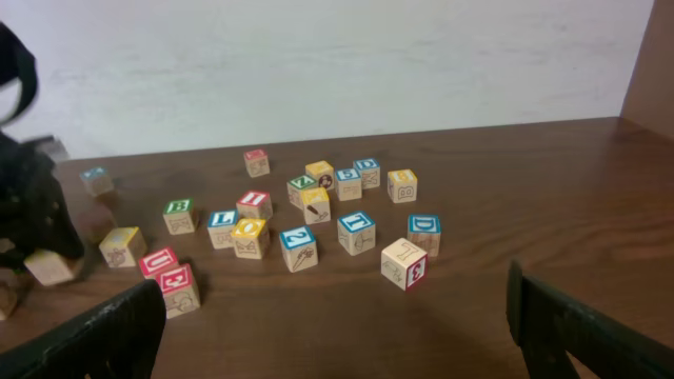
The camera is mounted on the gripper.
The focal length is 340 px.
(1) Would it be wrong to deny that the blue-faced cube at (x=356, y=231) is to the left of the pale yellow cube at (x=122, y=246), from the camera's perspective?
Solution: no
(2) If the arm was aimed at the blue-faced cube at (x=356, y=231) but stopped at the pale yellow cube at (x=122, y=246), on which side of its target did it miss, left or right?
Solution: left
